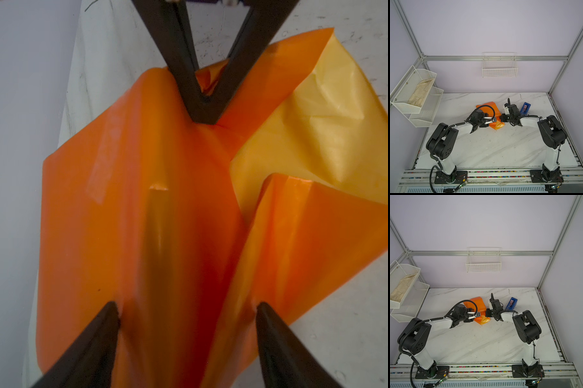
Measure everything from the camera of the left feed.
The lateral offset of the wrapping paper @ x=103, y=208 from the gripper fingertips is 46 mm left.
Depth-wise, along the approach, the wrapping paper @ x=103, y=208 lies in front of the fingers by 38 mm.
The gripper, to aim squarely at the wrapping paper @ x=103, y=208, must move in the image up.
